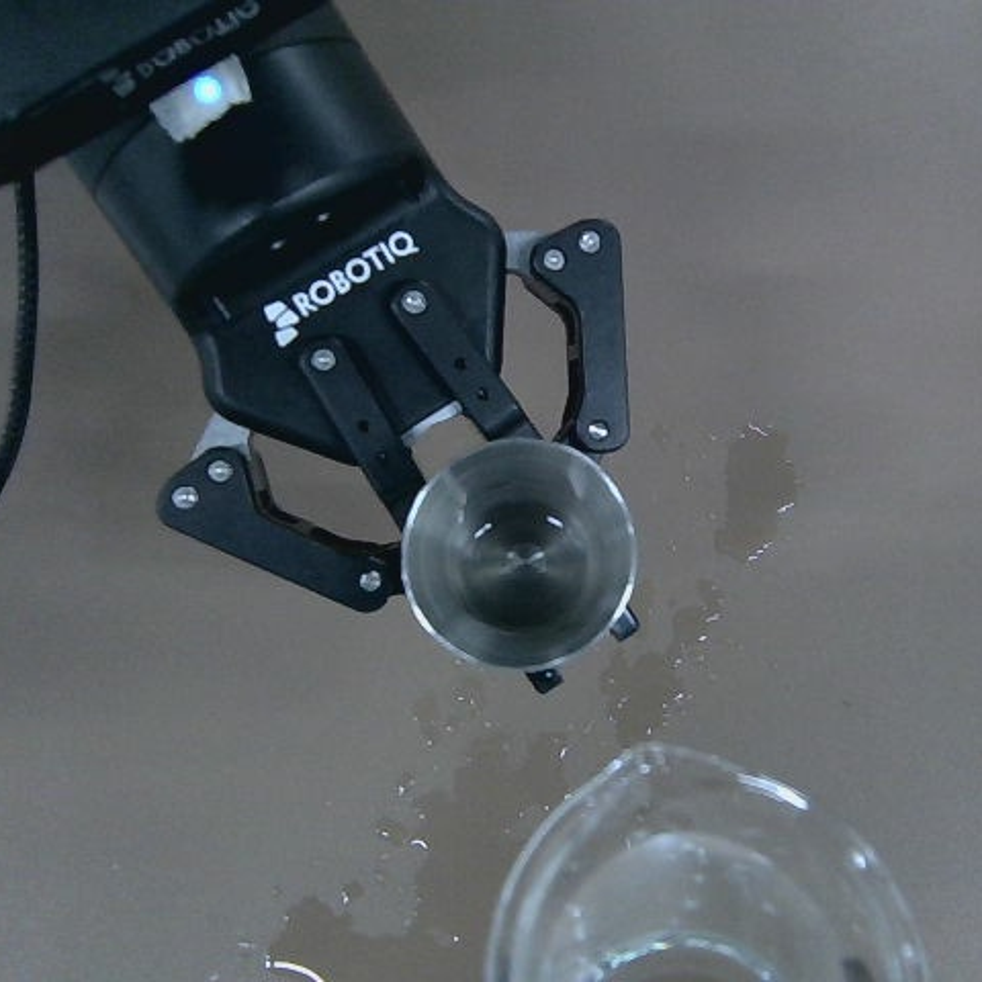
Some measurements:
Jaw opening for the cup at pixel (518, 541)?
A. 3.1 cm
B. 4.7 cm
B

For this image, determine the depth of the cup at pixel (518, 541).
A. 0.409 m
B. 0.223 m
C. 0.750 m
B

